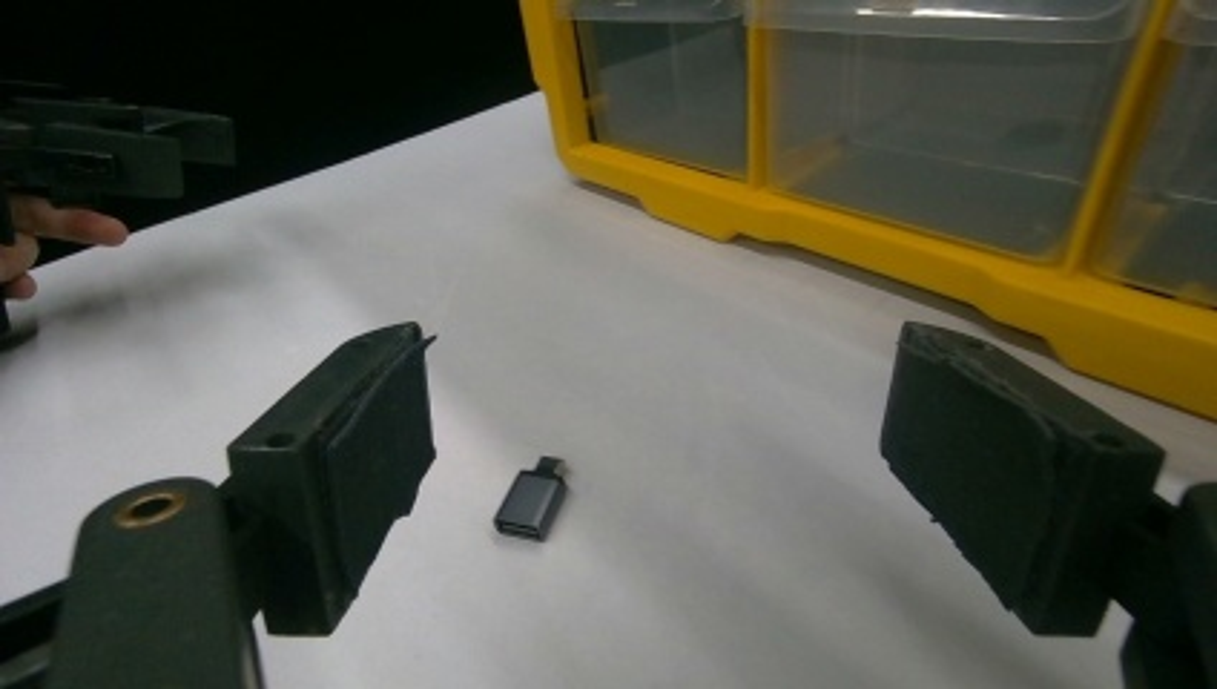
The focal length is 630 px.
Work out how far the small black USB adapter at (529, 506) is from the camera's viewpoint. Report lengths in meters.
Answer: 0.171m
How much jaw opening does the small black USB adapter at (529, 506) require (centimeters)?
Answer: 1.5cm
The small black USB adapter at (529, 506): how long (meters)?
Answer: 0.025m
